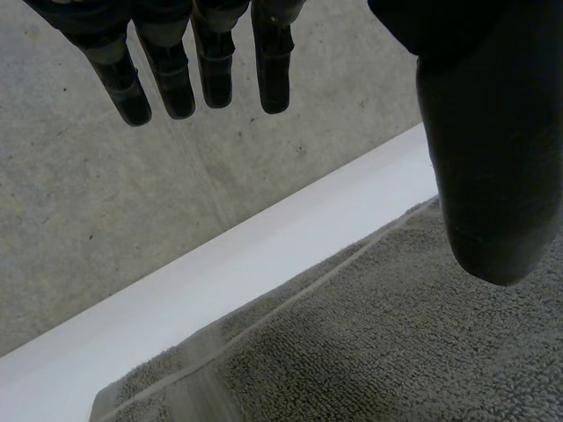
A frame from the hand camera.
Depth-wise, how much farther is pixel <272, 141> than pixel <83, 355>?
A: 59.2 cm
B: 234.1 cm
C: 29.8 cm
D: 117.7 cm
C
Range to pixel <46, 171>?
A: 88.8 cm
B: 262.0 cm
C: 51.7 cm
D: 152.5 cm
C
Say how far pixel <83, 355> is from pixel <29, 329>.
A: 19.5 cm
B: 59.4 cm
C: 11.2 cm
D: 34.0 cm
A
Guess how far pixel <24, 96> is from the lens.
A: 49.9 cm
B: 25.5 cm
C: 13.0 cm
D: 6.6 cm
A
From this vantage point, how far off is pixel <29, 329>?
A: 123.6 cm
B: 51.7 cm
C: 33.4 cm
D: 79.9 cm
B
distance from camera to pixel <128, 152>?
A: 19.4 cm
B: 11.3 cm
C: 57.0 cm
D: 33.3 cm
C
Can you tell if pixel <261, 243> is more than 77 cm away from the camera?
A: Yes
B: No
B
